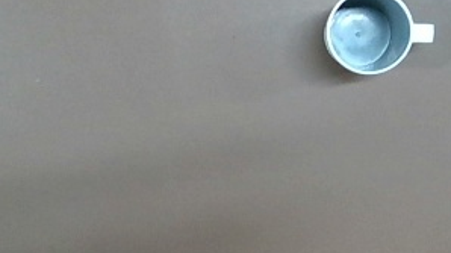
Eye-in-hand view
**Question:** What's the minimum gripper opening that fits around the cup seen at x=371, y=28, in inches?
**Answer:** 3.8 in

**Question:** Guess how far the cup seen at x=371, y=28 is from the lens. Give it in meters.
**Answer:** 0.649 m

